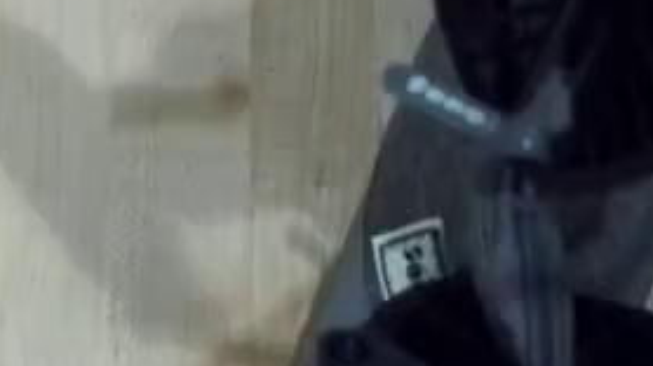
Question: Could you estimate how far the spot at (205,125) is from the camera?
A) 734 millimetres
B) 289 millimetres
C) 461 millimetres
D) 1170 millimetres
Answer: B

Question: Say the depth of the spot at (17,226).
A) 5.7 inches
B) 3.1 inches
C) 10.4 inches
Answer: C

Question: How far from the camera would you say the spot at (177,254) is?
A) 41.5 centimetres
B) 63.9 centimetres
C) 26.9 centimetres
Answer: C

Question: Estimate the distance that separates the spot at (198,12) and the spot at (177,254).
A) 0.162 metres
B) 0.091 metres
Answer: B

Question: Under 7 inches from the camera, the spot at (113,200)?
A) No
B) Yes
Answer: A

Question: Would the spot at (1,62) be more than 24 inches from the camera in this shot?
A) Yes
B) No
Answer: B

